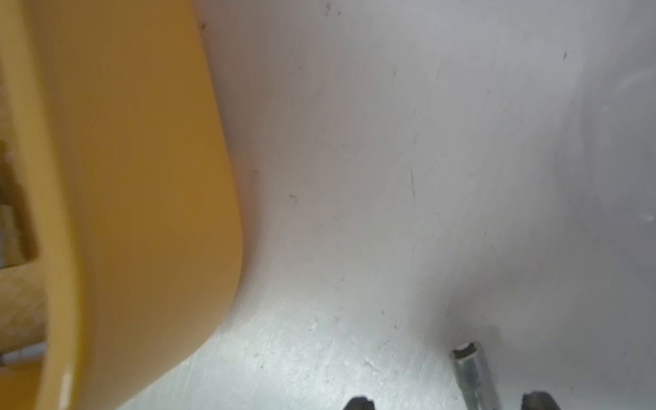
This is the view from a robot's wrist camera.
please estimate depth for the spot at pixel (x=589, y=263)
approx. 103 mm

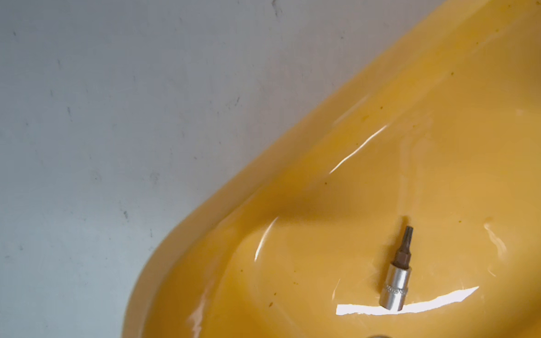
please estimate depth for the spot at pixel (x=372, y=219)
approx. 137 mm

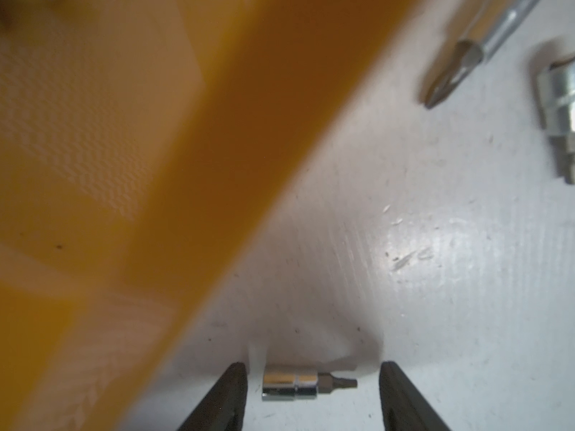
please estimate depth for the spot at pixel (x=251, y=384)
approx. 99 mm

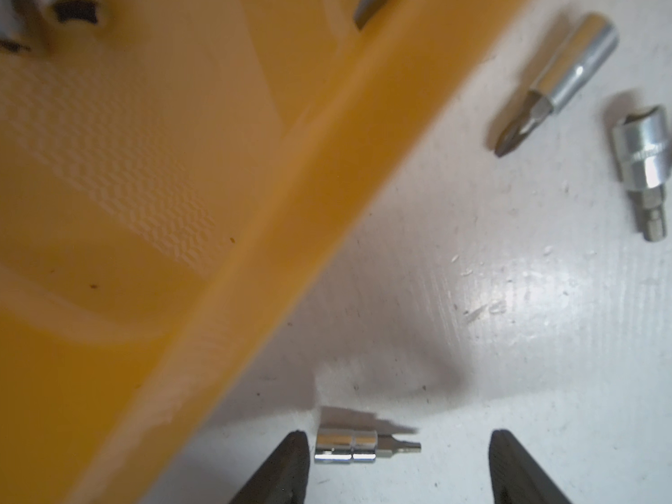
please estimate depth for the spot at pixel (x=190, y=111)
approx. 84 mm

